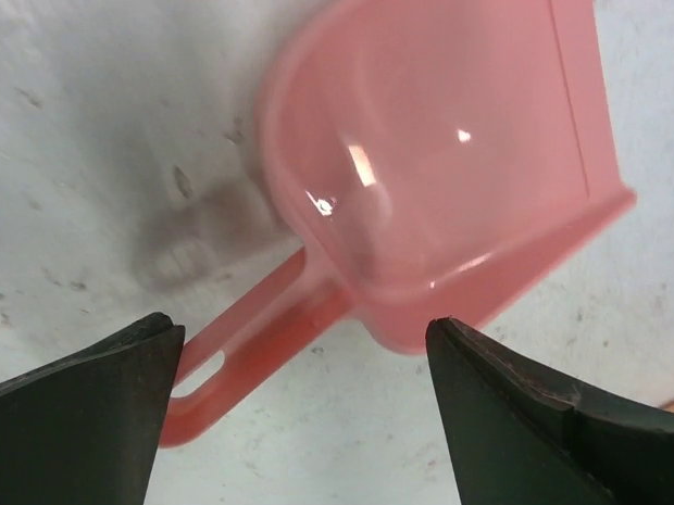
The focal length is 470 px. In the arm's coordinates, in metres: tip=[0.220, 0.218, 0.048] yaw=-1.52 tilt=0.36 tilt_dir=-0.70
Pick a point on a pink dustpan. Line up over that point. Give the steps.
Pink dustpan: pixel (440, 165)
Spot straight below the gripper: (277, 250)
Error right in the picture ≈ 0.062 m
Error up in the picture ≈ 0.030 m
Picture right, in the arm's axes = (cos(yaw), sin(yaw)) = (cos(-1.52), sin(-1.52)) = (0.051, -0.999)
Picture up, in the arm's axes = (-sin(yaw), cos(yaw)) = (0.999, 0.051)
Move = error right × picture right + error up × picture up = 0.062 × (0.051, -0.999) + 0.030 × (0.999, 0.051) = (0.033, -0.060) m
Target = tip + move = (0.220, 0.218) + (0.033, -0.060) = (0.253, 0.158) m
Distance to move = √(0.033² + (-0.060)²) = 0.068 m
Lined up before the move (within 0.02 m)? 0.068 ≥ 0.02, so no
